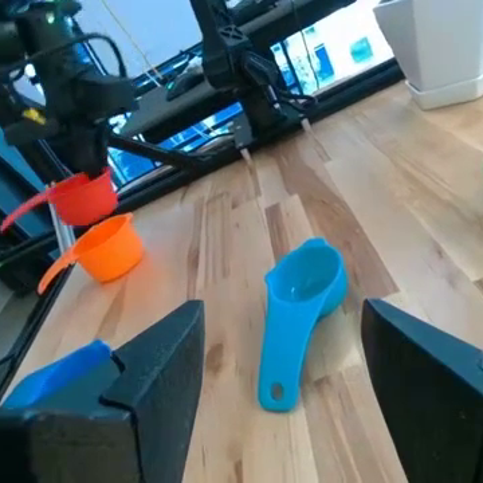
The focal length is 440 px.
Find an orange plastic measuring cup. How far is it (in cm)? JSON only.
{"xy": [106, 250], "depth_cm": 53.7}
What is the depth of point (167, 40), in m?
3.108
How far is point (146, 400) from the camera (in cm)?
6.2
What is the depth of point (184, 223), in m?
0.608
